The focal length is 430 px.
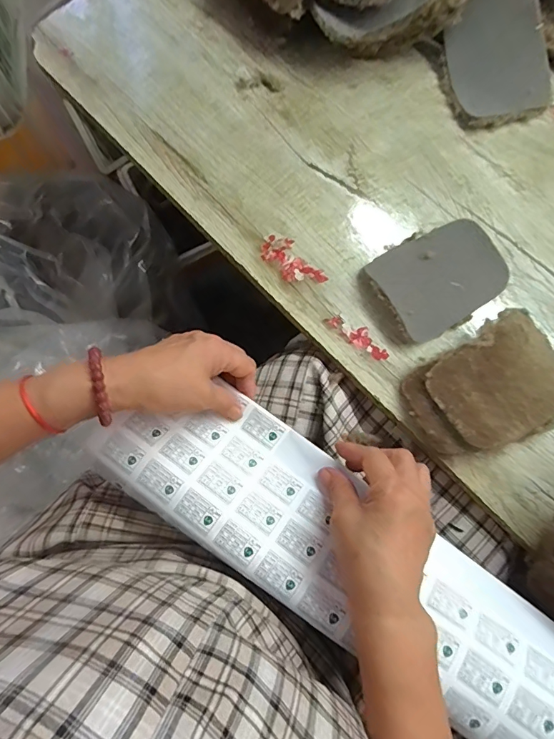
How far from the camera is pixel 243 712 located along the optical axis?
7.07 inches

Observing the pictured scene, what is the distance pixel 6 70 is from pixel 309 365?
1.994 feet

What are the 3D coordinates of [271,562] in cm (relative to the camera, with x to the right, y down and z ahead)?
(-0.5, 14.9, 32.3)

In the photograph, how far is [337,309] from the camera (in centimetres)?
42.3

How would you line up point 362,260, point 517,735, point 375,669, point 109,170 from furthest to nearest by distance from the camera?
1. point 109,170
2. point 362,260
3. point 517,735
4. point 375,669

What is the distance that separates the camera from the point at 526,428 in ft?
1.217

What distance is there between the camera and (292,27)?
19.45 inches

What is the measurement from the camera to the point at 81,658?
0.160 metres

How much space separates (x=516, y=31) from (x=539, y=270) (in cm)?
26.0

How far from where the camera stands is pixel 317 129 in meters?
0.483

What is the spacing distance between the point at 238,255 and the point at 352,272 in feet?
0.375

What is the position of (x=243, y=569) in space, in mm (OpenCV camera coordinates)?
(-26, 155, 322)

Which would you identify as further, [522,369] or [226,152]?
[226,152]

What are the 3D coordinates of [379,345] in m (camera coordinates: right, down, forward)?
(0.097, -0.021, 0.414)

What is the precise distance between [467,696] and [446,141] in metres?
0.513

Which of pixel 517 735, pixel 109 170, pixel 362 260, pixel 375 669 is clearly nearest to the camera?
pixel 375 669

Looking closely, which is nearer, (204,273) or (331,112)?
(331,112)

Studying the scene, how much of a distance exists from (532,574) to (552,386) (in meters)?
0.163

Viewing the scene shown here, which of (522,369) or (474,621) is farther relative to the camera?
(522,369)

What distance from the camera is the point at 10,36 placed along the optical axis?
0.655 metres

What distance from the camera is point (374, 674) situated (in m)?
0.259

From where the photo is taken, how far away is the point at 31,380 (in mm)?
298

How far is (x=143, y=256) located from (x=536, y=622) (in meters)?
0.683
